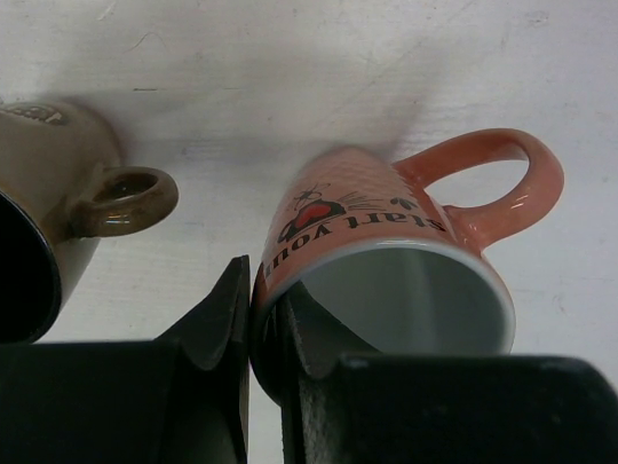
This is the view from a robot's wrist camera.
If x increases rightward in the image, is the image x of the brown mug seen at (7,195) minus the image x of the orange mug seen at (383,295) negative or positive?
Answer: negative
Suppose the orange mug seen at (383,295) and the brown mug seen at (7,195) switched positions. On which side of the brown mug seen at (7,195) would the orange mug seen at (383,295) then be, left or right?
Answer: left
